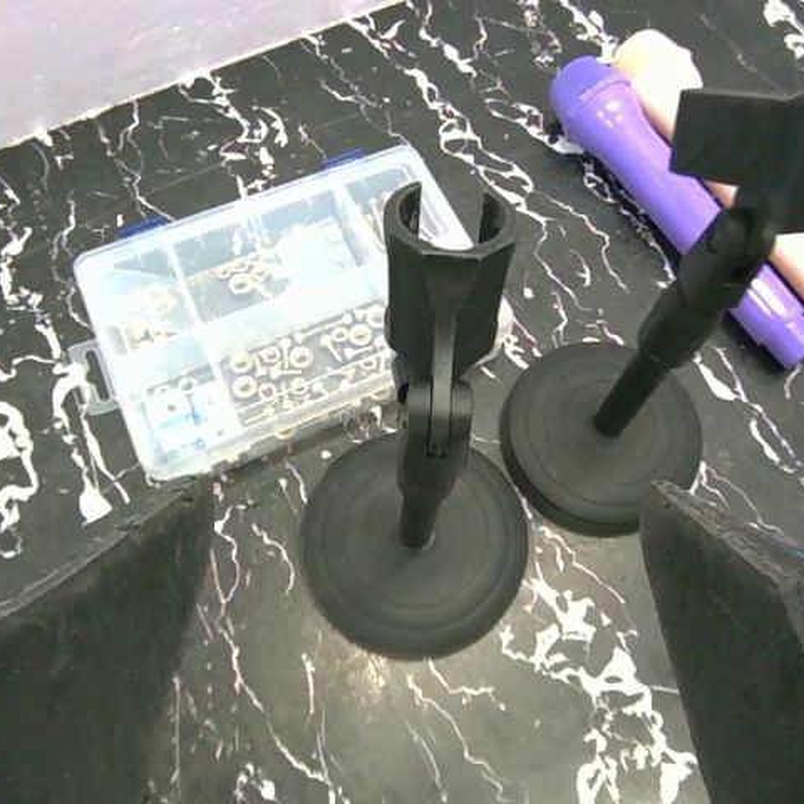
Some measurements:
the short stand at (411, 531) left-right offset from the jaws: 9 mm left
L/R offset from the fingertips to the purple microphone at (593, 99): 100 mm right
the peach-coloured microphone at (654, 62) fingertip range: 416 mm
fingertips to the short stand at (411, 531) along approach axis: 85 mm
the purple microphone at (593, 99) ahead of fingertips along the tool axis: 350 mm
